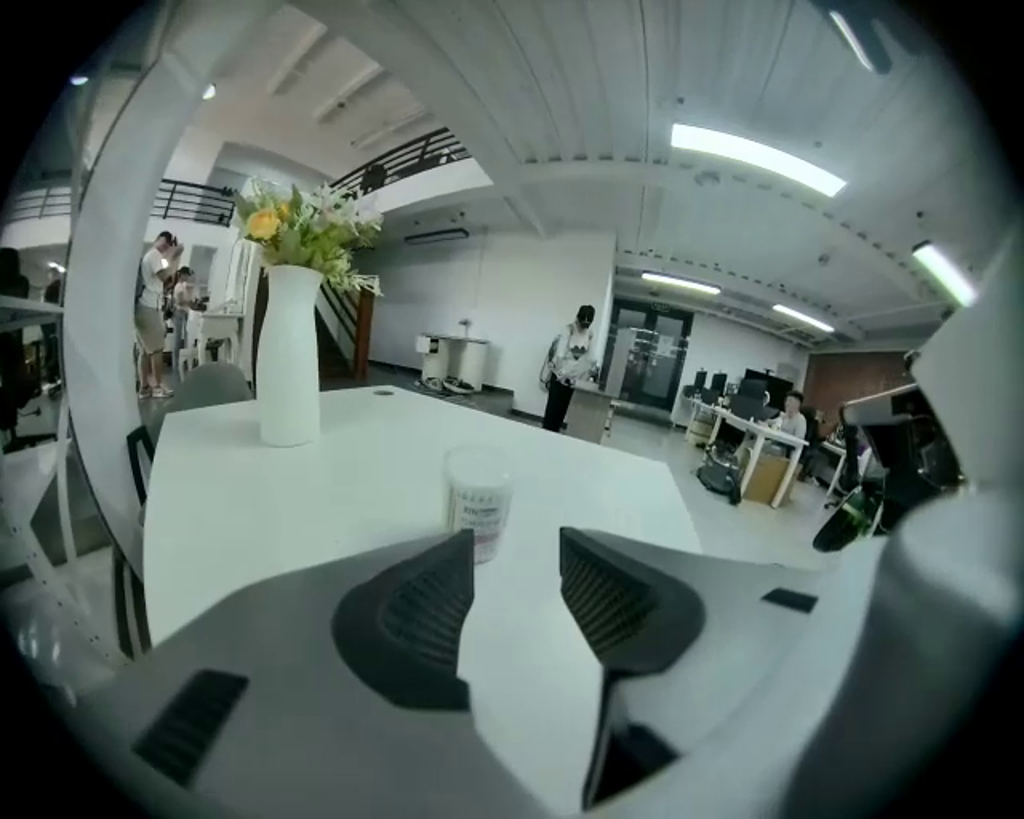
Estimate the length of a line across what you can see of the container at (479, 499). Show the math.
Real size: about 4.4 cm
Opposite edges: (447, 506), (509, 506)
Size in pixels = 509 - 447 = 62 px
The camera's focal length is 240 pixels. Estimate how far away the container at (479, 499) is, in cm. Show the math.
Depth = focal length * real size / size in pixels = 240 * 4.4 / 62 = 17.0 cm
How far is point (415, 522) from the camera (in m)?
0.206
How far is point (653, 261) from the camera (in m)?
3.156
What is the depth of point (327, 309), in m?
3.373
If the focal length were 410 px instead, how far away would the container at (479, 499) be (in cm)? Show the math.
Depth = focal length * real size / size in pixels = 410 * 4.4 / 62 = 29.1 cm
